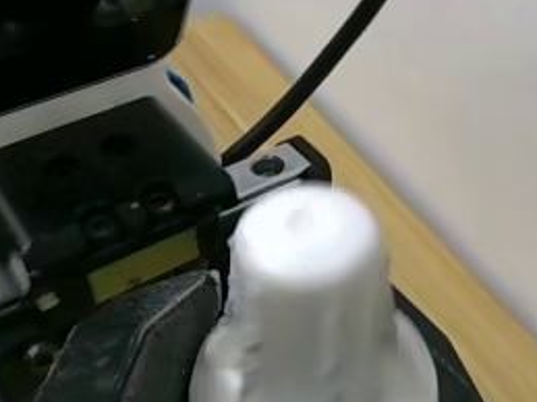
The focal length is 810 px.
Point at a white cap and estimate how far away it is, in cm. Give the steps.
Pixel: (312, 386)
Opposite edges: (193, 381), (434, 381)
Apparent span = 434 - 193 = 241 px
Physical span ~ 2.7 cm
Distance = focal length * physical span / apparent span = 810 * 2.7 / 241 = 9.1 cm
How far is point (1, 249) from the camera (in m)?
0.144
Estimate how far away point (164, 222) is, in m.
0.144
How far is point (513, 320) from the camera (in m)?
0.429
